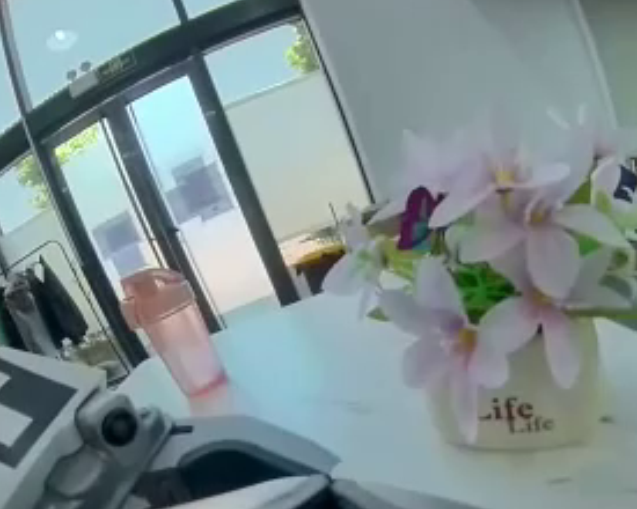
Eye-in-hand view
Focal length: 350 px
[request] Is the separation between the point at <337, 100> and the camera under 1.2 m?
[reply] No.
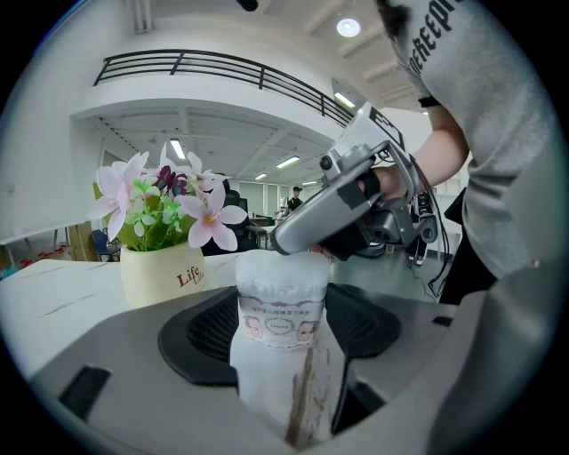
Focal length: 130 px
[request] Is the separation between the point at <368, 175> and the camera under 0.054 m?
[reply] No.
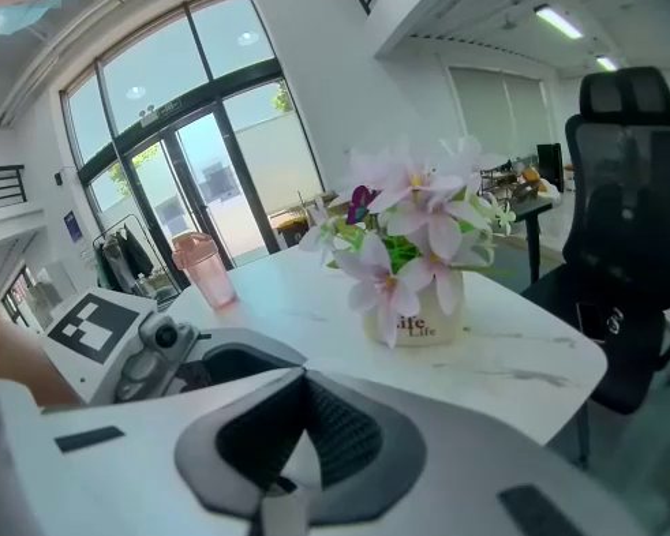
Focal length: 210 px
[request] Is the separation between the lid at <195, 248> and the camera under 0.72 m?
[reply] Yes.
